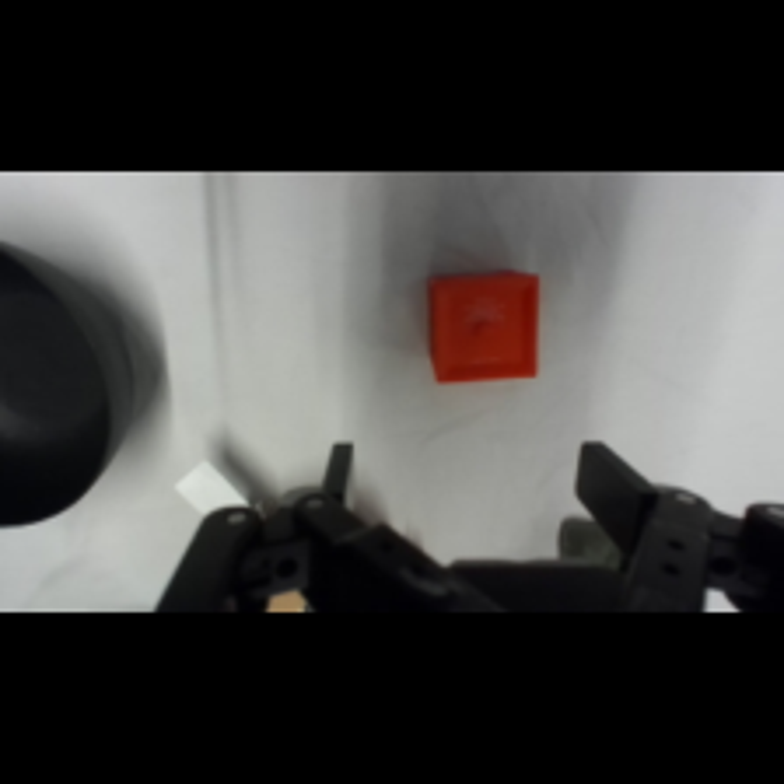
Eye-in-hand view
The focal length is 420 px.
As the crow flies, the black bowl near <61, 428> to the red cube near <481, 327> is 0.30 m.
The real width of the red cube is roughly 0.05 m.
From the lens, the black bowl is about 0.30 m away.
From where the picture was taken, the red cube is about 0.23 m away.
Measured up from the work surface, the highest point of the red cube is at 0.05 m.
